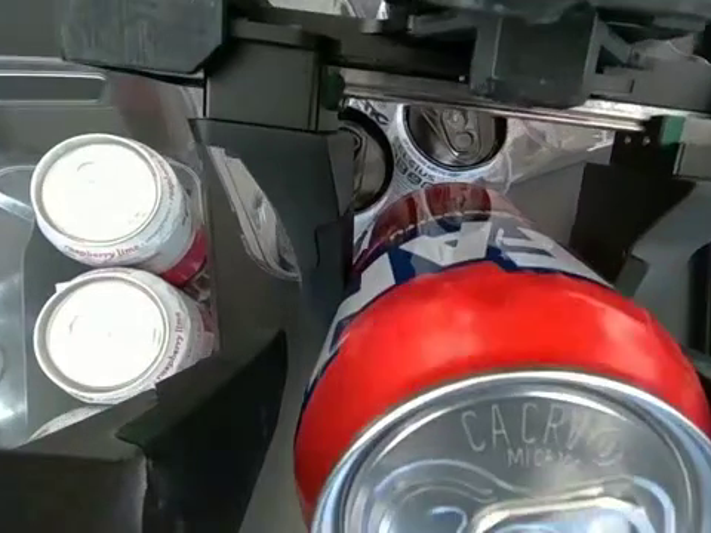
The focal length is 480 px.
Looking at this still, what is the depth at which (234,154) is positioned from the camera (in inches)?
4.15

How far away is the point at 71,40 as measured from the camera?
97mm

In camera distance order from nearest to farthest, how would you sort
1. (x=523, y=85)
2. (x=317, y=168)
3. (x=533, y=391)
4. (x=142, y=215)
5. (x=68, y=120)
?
(x=533, y=391)
(x=523, y=85)
(x=317, y=168)
(x=142, y=215)
(x=68, y=120)

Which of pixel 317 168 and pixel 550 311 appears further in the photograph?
pixel 317 168

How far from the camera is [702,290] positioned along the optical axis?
1.384ft

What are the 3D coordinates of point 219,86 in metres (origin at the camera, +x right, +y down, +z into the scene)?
(-0.027, -0.036, 0.098)

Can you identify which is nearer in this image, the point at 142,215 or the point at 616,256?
the point at 616,256

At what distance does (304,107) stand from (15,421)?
1.127ft

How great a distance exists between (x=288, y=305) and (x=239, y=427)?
270mm

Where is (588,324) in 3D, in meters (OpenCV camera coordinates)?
(0.032, 0.008, 0.063)

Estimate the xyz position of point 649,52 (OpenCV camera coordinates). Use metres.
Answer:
(0.066, -0.048, 0.101)

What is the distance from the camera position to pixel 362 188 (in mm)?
221

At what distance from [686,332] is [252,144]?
1.512ft

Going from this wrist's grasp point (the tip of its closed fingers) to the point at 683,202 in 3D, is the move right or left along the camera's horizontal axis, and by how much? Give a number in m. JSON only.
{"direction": "right", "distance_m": 0.052}

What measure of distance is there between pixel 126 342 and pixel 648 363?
0.23 meters

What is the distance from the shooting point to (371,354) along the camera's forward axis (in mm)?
70

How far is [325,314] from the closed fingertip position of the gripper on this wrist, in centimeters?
3.8

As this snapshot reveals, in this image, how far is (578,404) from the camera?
0.194ft

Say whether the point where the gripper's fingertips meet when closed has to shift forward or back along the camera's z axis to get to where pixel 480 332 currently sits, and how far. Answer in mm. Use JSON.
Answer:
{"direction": "back", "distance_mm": 44}

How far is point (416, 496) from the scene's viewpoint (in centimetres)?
6.4

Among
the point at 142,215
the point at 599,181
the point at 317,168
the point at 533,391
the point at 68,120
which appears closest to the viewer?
the point at 533,391

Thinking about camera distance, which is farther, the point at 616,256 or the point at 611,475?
the point at 616,256

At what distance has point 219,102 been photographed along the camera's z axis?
0.10 m

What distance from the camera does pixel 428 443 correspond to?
0.06 meters

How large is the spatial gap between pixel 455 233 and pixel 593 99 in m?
0.05

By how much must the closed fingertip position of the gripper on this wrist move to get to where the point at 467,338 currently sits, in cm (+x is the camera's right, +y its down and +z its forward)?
(-0.7, -0.9, -4.4)

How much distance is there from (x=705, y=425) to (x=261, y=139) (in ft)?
0.30
